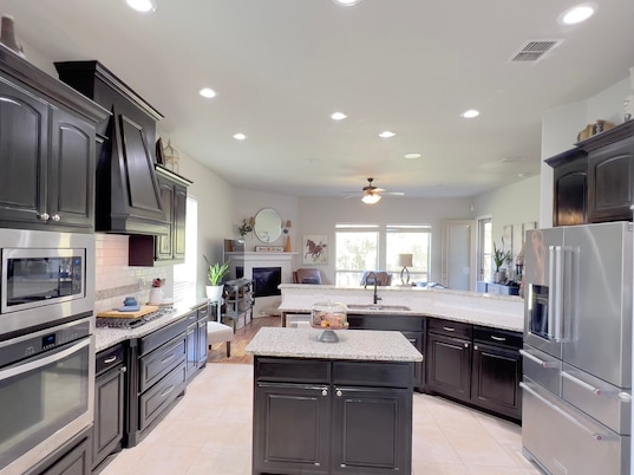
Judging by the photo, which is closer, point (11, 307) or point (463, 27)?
point (11, 307)

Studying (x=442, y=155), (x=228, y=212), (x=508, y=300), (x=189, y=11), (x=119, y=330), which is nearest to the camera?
(x=189, y=11)

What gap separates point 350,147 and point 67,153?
132 inches

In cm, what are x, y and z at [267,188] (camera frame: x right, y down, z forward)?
(-112, -108, 797)

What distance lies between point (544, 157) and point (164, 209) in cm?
374

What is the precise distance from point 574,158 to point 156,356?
383 cm

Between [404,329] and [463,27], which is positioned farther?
[404,329]

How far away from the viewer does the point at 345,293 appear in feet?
15.3

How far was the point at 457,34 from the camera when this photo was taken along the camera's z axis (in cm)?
228

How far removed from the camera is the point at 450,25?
218 cm

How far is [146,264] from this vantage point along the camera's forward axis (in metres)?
3.51

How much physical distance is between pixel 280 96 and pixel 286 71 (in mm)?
442

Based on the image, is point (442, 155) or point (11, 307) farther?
point (442, 155)

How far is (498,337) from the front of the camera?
339 cm

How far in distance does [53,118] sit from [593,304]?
3.23 meters

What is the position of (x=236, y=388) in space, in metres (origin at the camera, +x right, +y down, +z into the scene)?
(-0.91, 1.70, 3.97)

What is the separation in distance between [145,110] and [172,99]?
271mm

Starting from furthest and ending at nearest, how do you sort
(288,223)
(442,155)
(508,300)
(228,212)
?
1. (288,223)
2. (228,212)
3. (442,155)
4. (508,300)

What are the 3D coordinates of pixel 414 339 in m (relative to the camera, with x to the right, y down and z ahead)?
(1.06, 1.12, 3.99)

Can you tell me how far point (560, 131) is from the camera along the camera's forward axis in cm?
348

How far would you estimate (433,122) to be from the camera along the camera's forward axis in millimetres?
3815

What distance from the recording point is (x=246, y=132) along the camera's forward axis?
13.5ft

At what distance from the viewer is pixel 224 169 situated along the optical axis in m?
6.06
